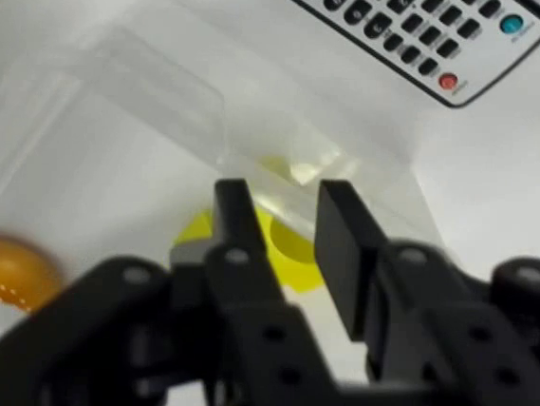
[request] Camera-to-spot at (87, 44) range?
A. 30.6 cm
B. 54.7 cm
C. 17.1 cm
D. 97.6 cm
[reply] A
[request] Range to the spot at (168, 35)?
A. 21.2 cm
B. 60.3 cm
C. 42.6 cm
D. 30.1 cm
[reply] D
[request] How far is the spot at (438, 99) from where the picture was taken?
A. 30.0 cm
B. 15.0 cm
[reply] A
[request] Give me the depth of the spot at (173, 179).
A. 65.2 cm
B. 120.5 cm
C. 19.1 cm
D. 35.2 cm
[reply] D
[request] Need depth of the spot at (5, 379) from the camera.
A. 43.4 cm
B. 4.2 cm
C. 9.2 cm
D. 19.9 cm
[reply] C
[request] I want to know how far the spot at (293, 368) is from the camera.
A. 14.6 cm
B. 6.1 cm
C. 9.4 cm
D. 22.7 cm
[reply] C
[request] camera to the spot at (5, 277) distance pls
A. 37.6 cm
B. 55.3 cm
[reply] A
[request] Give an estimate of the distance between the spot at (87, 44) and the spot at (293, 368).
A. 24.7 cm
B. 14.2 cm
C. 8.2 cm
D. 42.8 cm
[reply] A
